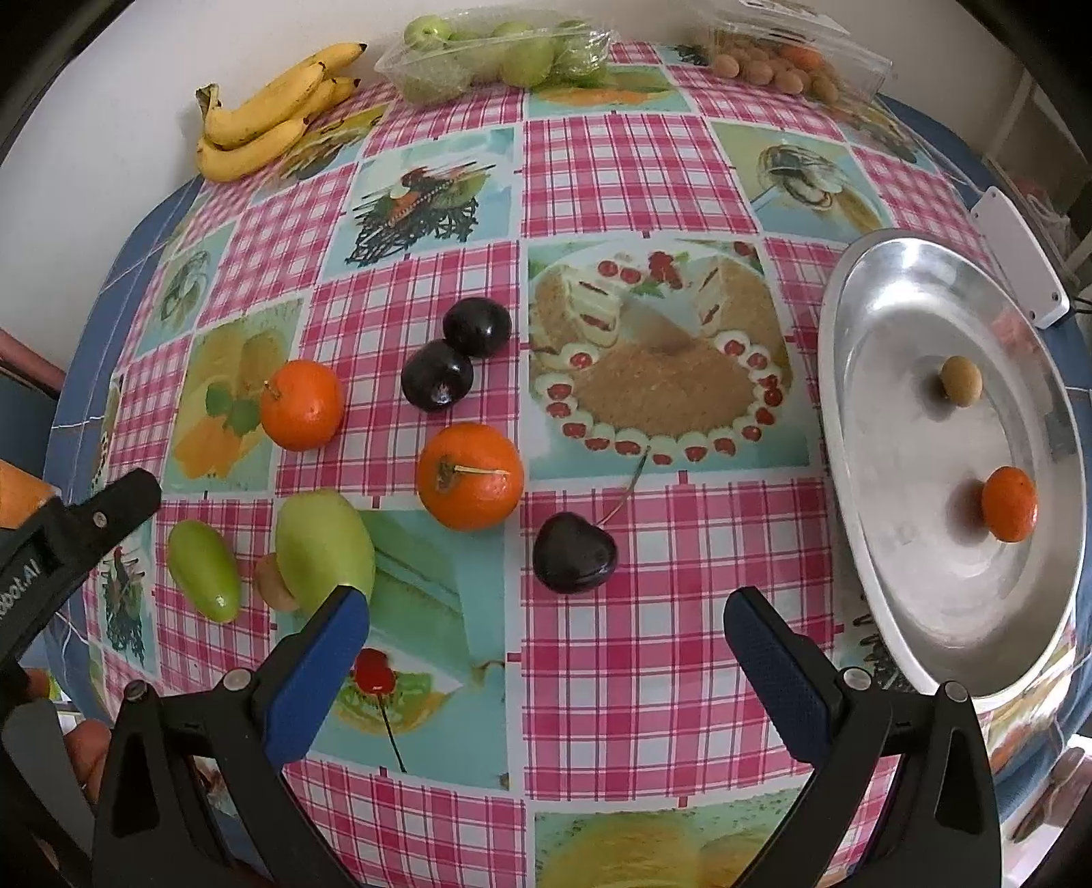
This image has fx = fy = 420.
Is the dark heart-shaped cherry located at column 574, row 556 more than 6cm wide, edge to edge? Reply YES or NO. NO
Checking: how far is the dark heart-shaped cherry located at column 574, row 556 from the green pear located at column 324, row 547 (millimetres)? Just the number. 84
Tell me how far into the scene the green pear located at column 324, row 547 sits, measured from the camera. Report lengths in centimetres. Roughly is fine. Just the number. 13
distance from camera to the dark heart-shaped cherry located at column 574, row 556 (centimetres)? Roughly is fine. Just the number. 13
